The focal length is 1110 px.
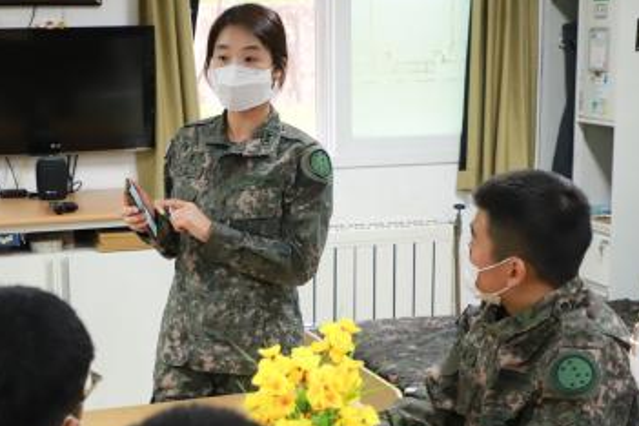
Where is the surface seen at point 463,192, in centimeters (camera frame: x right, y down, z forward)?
(70, -10, 549)

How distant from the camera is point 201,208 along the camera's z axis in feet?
9.00

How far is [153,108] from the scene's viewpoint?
4.93 metres

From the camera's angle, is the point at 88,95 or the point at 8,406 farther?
the point at 88,95

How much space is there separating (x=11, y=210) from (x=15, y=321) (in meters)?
3.27

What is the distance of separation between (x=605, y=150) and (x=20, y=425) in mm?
4595

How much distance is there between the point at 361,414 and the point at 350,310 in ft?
11.4

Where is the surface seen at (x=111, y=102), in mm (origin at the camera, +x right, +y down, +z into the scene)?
(-913, -485, 4878)

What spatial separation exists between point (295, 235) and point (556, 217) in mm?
795

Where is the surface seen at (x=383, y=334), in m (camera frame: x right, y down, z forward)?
(0.24, 0.46, 4.21)

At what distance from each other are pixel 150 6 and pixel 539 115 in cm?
202

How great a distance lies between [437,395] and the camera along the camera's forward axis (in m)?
2.20

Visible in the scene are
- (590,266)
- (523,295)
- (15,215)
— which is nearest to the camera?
(523,295)

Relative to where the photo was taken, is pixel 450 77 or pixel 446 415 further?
pixel 450 77

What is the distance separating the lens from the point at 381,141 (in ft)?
17.8

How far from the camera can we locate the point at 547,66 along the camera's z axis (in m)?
5.57

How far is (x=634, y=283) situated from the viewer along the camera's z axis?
5.19 m

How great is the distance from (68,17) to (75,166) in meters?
0.65

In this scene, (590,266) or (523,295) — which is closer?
(523,295)

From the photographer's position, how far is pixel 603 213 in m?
5.29

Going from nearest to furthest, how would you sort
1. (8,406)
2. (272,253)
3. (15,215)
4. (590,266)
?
(8,406) < (272,253) < (15,215) < (590,266)

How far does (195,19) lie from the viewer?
501 centimetres

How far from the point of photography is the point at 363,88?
212 inches
